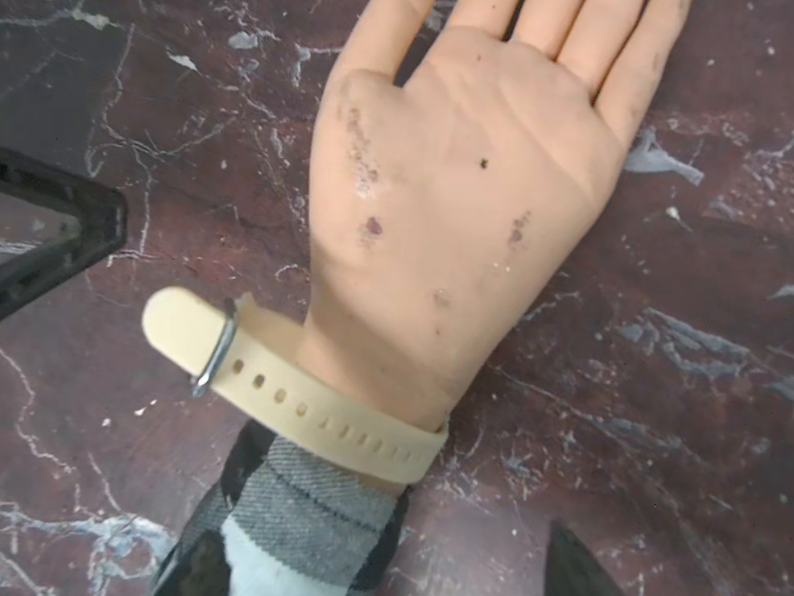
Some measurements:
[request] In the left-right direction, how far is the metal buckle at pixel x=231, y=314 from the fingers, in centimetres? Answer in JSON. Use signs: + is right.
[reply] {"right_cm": -3.4}
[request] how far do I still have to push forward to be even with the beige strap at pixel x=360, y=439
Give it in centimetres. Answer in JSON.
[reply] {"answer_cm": 3.6}
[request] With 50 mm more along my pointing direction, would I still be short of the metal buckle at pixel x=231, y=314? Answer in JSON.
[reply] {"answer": false}
